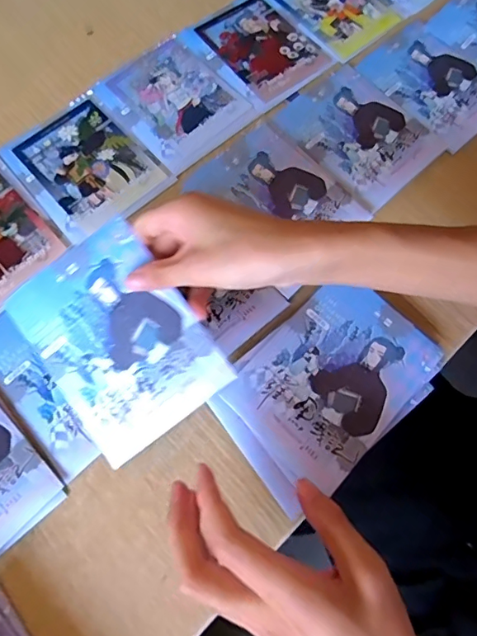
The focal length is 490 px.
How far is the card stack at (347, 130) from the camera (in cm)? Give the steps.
Edges: (305, 87), (411, 179)
Physical size ≈ 13.8 cm
Size in pixels = √((411 - 305)² + (179 - 87)²) = 140 px
Distance from the camera = focal length · physical size / size in pixels = 490 · 13.8 / 140 = 48.3 cm
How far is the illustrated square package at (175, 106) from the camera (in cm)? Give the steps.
Edges: (131, 63), (219, 146)
Physical size ≈ 12.4 cm
Size in pixels = √((219 - 131)² + (146 - 63)²) = 121 px
Distance from the camera = focal length · physical size / size in pixels = 490 · 12.4 / 121 = 50.2 cm
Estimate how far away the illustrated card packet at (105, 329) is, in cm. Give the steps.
Edges: (55, 260), (176, 425)
Physical size ≈ 14.4 cm
Size in pixels = √((176 - 55)² + (425 - 260)²) = 205 px
Distance from the camera = focal length · physical size / size in pixels = 490 · 14.4 / 205 = 34.4 cm
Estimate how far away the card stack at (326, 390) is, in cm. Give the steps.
Edges: (397, 310), (249, 465)
Physical size ≈ 16.7 cm
Size in pixels = √((397 - 249)² + (465 - 310)²) = 214 px
Distance from the camera = focal length · physical size / size in pixels = 490 · 16.7 / 214 = 38.2 cm
